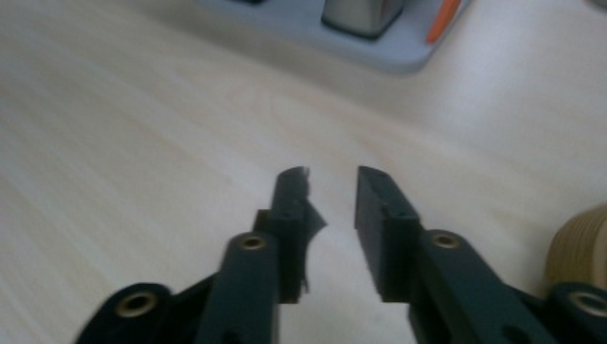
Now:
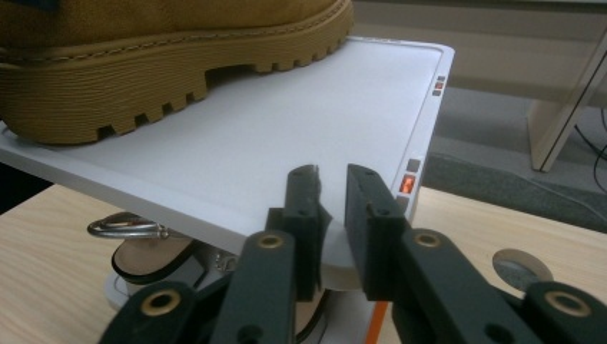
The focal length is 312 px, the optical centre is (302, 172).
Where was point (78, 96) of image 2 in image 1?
out of view
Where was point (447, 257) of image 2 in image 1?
on the gripper
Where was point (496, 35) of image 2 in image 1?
out of view
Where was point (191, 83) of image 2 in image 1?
out of view
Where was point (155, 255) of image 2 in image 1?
out of view
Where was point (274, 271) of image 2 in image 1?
on the gripper
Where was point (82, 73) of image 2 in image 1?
out of view
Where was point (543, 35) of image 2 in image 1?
out of view
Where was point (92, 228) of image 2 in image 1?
out of view
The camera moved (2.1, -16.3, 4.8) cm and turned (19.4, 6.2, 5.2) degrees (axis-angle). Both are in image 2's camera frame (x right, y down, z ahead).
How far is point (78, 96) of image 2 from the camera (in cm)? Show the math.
Same point in image 1: out of view, so can't triangulate
Depth by eye: about 15.1 cm
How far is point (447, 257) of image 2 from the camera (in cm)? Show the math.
Same point in image 1: it moves with the camera, so can't triangulate
Depth by eye: about 6.2 cm
